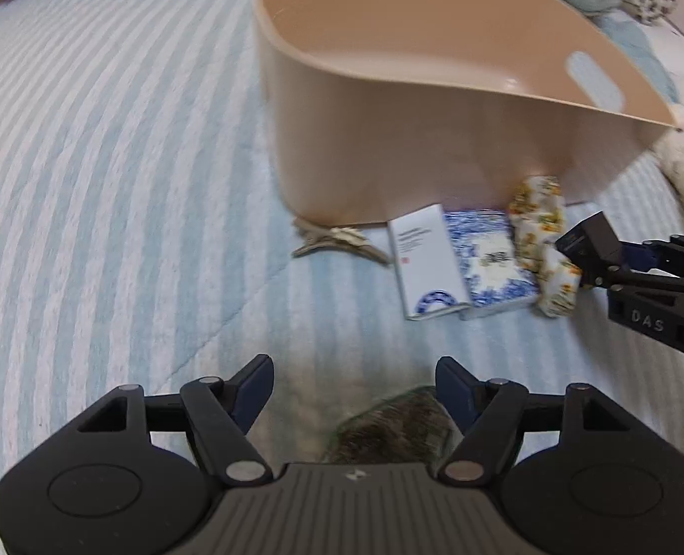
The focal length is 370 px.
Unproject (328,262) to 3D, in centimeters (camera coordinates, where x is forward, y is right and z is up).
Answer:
(20.5, -0.8, 0.8)

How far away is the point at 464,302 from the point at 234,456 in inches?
6.04

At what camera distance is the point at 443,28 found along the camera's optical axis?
0.911ft

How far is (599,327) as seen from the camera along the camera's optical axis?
21.6cm

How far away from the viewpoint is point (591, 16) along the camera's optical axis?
0.510m

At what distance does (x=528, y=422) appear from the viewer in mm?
82

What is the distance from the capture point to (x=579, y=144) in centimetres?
16.4

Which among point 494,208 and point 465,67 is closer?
point 494,208

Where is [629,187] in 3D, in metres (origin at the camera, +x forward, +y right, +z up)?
(0.286, 0.290, 0.091)

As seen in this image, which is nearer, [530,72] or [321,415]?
[321,415]

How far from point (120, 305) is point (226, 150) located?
0.381 feet

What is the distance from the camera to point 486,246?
20.4 cm

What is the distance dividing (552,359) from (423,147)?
0.496 feet

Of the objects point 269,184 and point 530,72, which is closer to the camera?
point 269,184

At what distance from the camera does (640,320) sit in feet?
0.472

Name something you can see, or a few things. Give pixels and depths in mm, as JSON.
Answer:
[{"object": "beige plastic basket", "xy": [405, 147], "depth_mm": 150}, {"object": "blue-patterned box", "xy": [495, 262], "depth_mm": 199}, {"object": "white box", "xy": [424, 262], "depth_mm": 199}]

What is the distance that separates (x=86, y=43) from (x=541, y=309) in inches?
18.35

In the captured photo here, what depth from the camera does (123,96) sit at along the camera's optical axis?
0.741 ft
